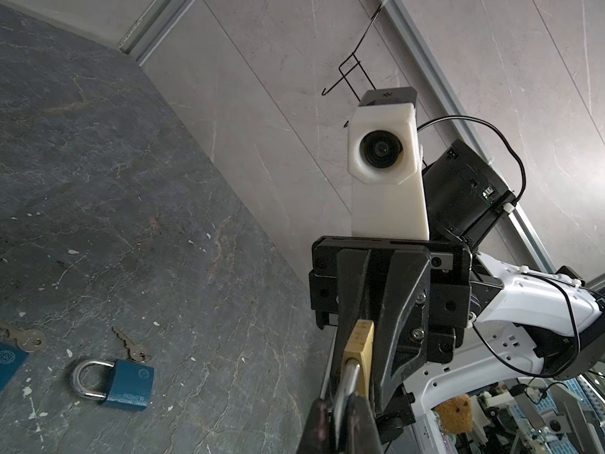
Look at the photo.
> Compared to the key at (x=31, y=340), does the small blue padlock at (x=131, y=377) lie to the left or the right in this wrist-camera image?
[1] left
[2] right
[2] right
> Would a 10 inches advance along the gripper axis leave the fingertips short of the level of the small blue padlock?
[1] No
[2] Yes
[1] No
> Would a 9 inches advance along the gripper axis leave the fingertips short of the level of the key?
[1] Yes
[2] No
[2] No
